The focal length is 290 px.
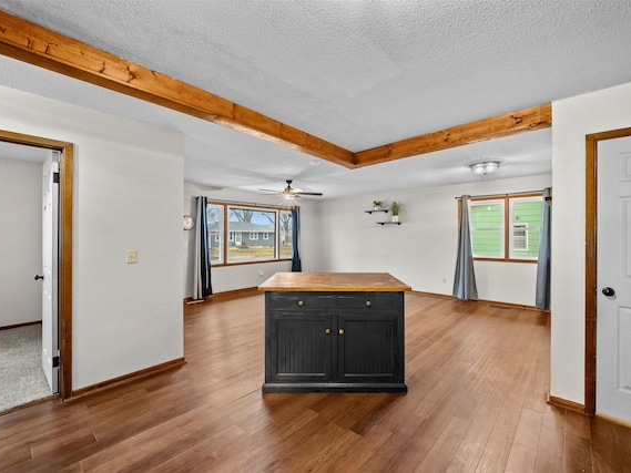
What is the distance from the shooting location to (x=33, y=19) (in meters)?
1.54

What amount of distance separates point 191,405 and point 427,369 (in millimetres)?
2136

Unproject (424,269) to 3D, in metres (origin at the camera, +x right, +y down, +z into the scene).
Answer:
(2.38, 0.73, 6.17)

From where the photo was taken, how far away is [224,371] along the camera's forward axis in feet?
9.35

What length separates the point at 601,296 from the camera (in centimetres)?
201

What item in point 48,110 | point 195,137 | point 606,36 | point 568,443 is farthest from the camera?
point 195,137

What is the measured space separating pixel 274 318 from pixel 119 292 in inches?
56.6

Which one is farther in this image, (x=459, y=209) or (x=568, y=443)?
(x=459, y=209)

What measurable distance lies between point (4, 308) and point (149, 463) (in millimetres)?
4286

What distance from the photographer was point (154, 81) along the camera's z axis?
196 centimetres

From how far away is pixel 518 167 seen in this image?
421 cm

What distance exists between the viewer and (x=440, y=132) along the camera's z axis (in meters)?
2.88

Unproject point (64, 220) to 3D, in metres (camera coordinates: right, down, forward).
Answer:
(-2.01, -0.12, 2.40)

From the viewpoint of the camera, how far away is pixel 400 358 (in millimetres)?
2373

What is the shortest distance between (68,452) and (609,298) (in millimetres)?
3732

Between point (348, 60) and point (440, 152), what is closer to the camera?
point (348, 60)

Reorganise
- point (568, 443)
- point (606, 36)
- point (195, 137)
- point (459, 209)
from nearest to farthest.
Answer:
point (606, 36) → point (568, 443) → point (195, 137) → point (459, 209)

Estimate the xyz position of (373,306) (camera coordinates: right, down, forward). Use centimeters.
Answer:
(49, 58, 237)

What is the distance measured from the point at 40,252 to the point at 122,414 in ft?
12.6

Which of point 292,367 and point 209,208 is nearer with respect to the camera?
point 292,367

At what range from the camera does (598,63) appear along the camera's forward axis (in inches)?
67.3

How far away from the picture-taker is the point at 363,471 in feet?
5.25

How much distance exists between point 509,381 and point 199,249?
539 centimetres
